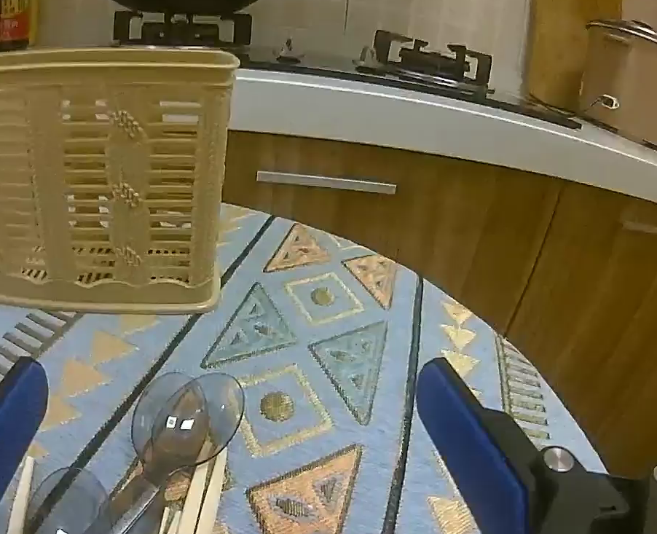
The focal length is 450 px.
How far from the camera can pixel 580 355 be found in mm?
664

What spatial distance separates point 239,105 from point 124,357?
0.26 m

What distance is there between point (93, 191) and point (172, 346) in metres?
0.10

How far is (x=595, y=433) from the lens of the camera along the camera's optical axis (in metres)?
0.78

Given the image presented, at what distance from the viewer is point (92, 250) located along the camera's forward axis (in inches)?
8.79

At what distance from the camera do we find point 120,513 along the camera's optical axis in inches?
5.70

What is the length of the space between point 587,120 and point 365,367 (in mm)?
882

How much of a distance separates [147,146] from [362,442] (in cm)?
17.9

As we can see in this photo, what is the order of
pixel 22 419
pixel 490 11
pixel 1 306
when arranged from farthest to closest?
pixel 490 11
pixel 1 306
pixel 22 419

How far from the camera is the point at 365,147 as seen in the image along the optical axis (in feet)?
1.43

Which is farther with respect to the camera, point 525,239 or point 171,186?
point 525,239

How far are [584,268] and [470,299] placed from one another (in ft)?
0.62

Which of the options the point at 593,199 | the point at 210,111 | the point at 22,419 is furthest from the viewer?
the point at 593,199

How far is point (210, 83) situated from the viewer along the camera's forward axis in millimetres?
193

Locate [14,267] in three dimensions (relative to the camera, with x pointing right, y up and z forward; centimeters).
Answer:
(-18.2, -0.2, 21.5)

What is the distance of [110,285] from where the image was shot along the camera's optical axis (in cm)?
23.8

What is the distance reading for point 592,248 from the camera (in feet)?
1.83

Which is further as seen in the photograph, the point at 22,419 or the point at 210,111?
the point at 210,111

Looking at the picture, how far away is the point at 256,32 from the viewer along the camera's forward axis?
87.6cm

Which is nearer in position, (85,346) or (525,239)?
(85,346)

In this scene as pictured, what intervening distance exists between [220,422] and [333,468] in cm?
5.8

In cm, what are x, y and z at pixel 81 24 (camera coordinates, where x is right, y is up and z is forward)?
(-53.2, 55.2, 78.5)

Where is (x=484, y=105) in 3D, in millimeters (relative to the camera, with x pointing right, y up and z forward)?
(203, 195, 512)
